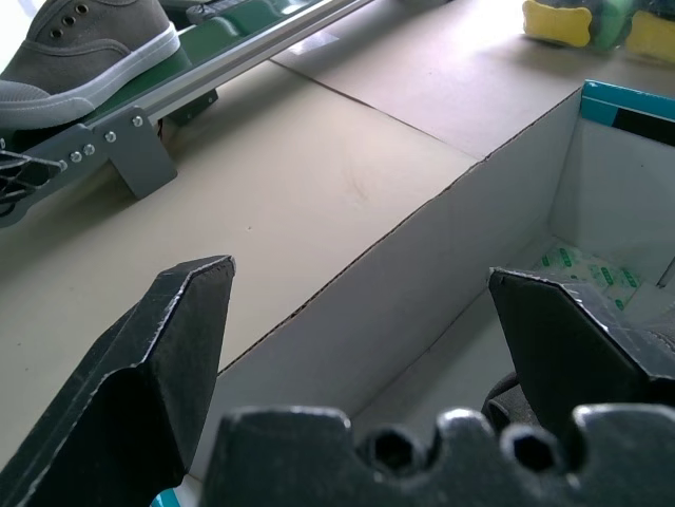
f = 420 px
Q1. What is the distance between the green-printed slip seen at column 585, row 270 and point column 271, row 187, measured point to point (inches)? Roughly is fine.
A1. Roughly 9 inches in a straight line.

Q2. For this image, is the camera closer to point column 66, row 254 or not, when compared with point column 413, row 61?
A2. yep

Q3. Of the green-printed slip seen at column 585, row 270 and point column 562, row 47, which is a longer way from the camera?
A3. Farther: point column 562, row 47

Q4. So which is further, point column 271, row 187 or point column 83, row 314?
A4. Point column 271, row 187 is the farther one.

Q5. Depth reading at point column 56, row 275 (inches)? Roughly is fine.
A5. Maybe 12 inches.

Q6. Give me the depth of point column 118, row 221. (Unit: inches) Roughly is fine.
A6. Its depth is about 13 inches.

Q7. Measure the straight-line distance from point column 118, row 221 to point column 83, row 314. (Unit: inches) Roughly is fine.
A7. approx 4 inches

